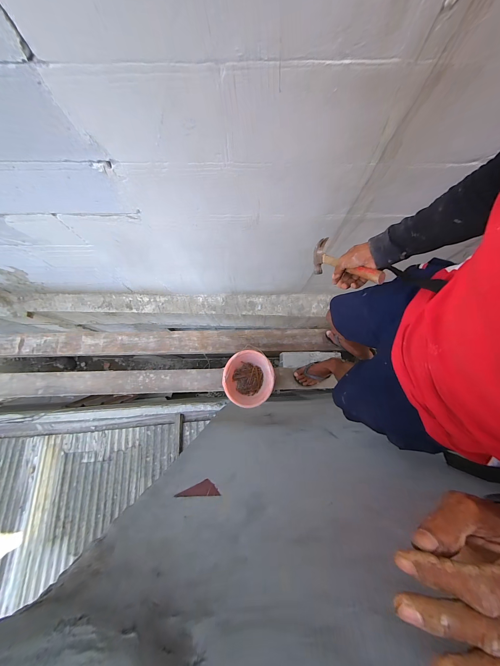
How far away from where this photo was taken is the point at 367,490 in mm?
460

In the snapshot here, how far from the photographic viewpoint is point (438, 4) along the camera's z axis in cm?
36.1

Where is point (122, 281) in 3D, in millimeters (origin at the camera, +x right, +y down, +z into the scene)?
(-664, -269, 1321)

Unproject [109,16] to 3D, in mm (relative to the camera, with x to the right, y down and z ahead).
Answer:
(-203, -456, 364)

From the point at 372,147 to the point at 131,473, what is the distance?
2774 millimetres

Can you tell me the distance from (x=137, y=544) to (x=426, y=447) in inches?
20.95

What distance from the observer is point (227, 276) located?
48.46 inches

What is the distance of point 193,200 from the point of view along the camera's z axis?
0.742m

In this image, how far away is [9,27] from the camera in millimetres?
375

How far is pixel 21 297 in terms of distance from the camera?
4.810 feet

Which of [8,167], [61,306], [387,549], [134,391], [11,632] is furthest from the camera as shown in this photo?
[61,306]

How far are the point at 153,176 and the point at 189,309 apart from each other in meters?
0.934

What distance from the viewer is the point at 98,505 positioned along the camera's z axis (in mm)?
2216

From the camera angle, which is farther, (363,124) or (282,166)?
(282,166)

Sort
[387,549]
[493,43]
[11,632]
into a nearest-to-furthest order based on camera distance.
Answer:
1. [11,632]
2. [387,549]
3. [493,43]

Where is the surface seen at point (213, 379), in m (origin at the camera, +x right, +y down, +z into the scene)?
(-0.177, 0.226, 1.232)

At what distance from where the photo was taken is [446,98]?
1.567 feet

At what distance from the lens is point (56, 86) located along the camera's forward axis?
45.1 cm

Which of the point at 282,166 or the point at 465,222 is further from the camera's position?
the point at 282,166

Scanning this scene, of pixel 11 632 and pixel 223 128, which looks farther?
pixel 223 128

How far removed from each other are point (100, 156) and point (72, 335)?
3.101 feet

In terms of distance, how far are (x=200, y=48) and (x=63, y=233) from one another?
764 millimetres

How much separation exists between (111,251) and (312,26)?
926mm
